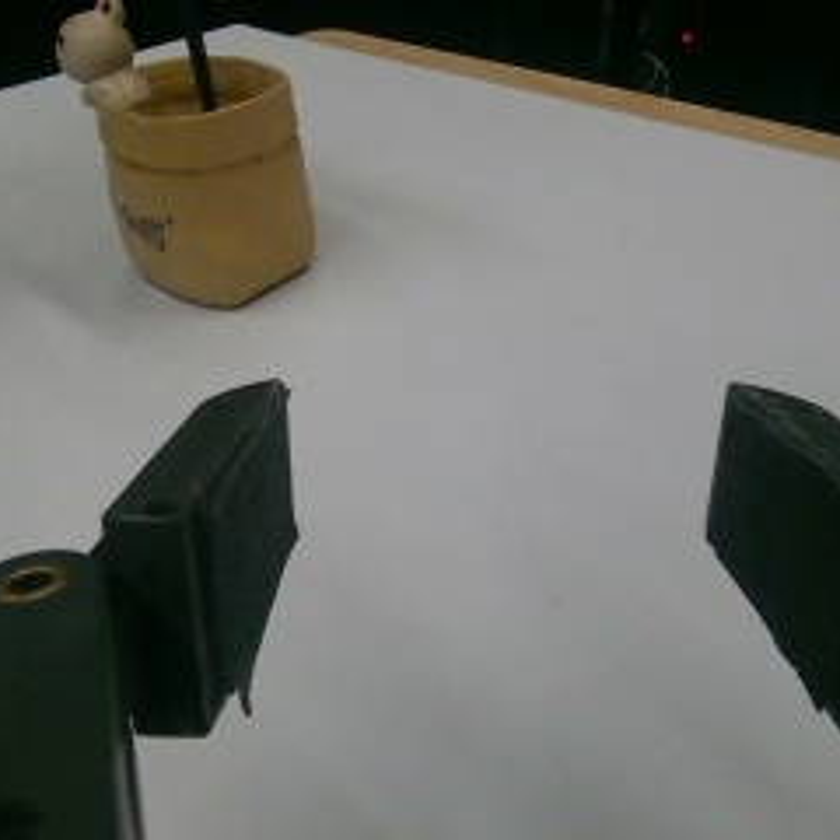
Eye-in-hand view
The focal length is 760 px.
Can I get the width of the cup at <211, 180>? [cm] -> 8 cm
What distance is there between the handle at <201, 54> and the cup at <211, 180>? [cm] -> 5 cm
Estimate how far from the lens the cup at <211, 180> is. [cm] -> 27 cm
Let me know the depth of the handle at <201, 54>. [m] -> 0.28 m
